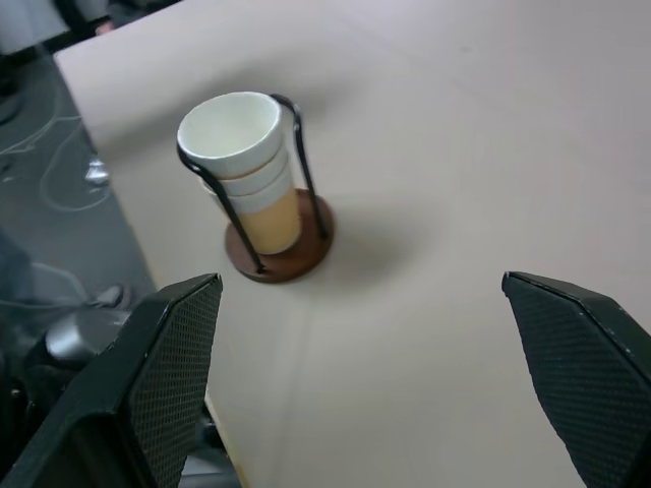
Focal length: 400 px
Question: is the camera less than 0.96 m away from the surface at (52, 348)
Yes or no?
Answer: Yes

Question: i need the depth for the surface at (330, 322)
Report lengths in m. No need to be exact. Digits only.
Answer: 0.31

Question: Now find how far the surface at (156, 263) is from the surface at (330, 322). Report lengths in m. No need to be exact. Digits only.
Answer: 0.18

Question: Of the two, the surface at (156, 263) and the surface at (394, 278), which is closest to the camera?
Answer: surface at (394, 278)

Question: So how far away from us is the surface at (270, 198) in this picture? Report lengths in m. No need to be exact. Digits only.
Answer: 0.28

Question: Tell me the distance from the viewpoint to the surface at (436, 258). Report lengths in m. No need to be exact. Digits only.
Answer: 0.32

